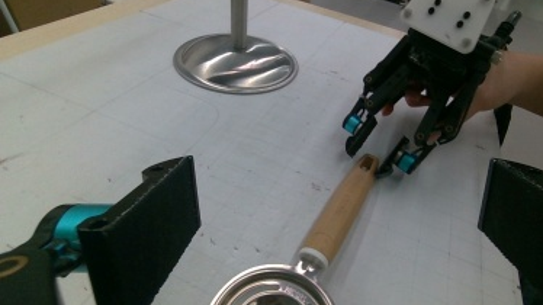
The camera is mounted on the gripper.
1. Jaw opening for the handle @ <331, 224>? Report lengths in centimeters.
2.1 centimeters.
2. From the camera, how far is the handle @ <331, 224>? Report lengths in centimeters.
21.5 centimeters.
